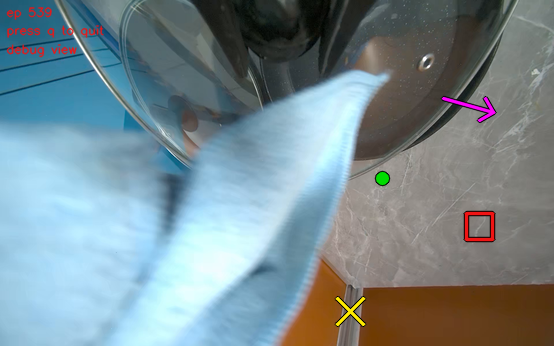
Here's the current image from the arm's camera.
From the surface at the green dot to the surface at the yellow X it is 49.0 centimetres.
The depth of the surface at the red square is 36.6 centimetres.
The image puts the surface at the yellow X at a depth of 64.5 centimetres.
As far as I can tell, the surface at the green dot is 38.7 centimetres from the camera.
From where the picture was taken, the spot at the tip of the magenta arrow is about 26.5 centimetres away.
